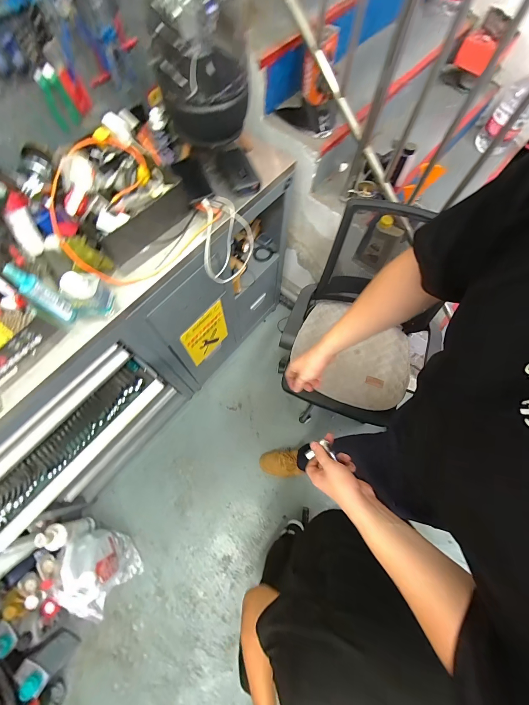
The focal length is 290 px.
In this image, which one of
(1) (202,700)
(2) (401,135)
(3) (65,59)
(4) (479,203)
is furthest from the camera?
(2) (401,135)

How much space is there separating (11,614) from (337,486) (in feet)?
4.483

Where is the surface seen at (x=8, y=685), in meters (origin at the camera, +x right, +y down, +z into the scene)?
(-0.872, 1.135, 0.982)

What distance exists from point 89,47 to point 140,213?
0.380 m

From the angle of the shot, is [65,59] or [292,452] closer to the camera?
[65,59]

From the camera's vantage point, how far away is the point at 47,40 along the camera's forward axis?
60.8 centimetres

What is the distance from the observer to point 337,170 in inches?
49.33

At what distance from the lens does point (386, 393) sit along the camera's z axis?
1.124m

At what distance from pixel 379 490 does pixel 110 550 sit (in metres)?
1.195

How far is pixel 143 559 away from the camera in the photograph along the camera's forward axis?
4.179 feet

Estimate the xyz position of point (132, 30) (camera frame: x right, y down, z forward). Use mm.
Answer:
(-327, -796, 713)

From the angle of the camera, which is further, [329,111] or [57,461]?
[329,111]

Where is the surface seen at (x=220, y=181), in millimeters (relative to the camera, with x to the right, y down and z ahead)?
(-126, -490, 824)

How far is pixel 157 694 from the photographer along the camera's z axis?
1090mm

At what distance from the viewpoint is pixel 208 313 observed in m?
1.032

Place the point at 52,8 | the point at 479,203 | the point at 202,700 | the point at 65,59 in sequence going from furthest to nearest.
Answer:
the point at 202,700, the point at 65,59, the point at 52,8, the point at 479,203

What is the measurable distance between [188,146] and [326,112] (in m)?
0.511

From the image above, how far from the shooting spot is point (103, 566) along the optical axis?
110.2 centimetres

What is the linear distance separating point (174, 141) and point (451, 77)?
1440 mm

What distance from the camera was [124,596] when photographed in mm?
1216

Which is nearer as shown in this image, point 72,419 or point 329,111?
point 72,419

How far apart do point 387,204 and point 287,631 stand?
1.112 metres

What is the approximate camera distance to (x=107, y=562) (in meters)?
1.126
